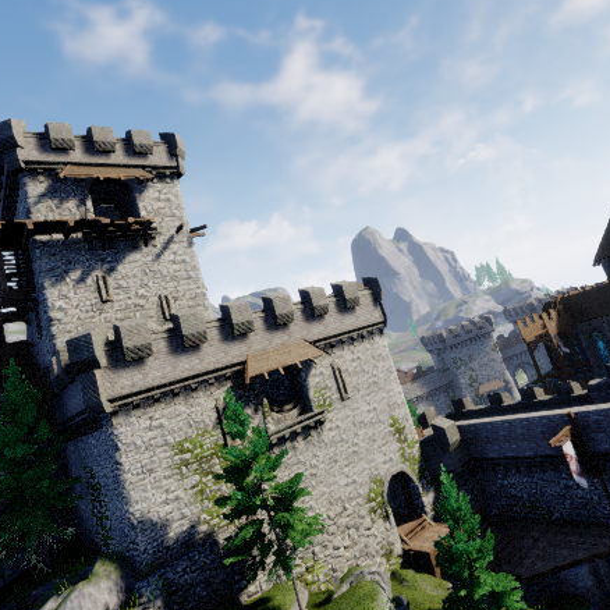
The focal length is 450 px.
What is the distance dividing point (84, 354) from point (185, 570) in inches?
445

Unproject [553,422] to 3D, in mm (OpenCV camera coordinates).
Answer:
(16251, 7613, 28242)

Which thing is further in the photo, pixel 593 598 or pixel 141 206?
pixel 141 206

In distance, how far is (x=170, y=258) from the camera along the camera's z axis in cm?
3328

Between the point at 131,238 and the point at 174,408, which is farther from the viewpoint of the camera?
the point at 131,238

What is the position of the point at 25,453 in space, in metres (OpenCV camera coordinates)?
(-15.27, 8.01, 27.93)

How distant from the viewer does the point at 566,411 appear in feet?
90.9

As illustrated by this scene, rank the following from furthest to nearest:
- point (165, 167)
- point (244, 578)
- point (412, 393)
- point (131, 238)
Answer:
point (412, 393) → point (165, 167) → point (131, 238) → point (244, 578)

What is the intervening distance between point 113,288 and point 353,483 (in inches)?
786

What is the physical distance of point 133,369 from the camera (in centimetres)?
2447

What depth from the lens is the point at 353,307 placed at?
33.1 metres

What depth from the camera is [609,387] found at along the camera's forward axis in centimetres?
2828

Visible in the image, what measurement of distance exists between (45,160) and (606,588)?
138 feet

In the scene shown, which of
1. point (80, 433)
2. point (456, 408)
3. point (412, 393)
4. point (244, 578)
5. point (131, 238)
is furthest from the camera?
point (412, 393)

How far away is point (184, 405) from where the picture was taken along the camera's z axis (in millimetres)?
25717

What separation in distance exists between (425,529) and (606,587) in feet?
34.9

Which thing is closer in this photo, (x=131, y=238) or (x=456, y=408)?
(x=131, y=238)

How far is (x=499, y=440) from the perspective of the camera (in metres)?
31.9

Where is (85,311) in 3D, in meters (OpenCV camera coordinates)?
(-13.32, 0.19, 29.57)

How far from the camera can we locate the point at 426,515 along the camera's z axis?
32049mm

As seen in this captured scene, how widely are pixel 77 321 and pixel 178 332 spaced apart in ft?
24.5

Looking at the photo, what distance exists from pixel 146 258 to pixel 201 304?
488cm

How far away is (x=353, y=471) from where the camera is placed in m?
30.1
